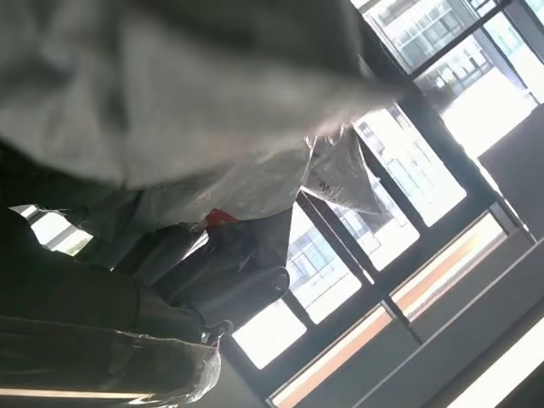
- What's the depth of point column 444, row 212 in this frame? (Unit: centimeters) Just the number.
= 273.1
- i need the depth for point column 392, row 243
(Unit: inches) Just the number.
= 107.8
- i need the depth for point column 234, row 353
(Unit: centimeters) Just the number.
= 258.8
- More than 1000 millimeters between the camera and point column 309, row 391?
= Yes
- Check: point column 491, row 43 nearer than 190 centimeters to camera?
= No
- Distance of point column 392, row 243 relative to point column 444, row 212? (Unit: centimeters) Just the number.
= 44.5
